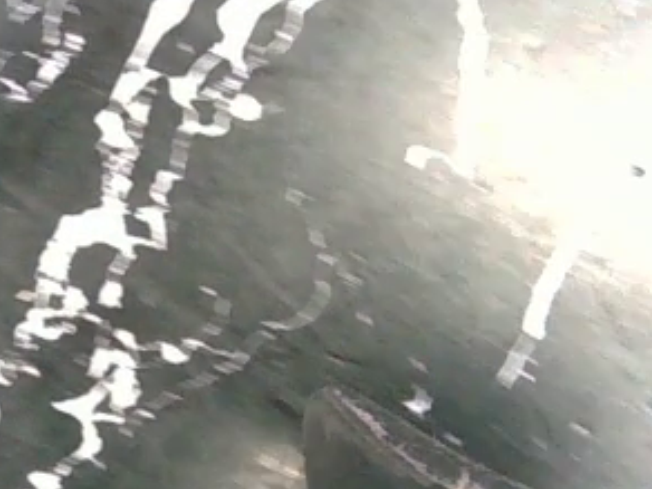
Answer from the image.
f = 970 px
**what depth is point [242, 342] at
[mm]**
The camera is 195 mm from point [242, 342].

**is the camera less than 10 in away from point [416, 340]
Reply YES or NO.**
YES

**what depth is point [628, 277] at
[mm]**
Around 186 mm.

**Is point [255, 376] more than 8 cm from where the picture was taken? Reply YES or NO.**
YES

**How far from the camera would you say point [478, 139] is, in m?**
Maybe 0.191 m.

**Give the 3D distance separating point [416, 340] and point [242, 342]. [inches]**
Estimated: 1.3 in.

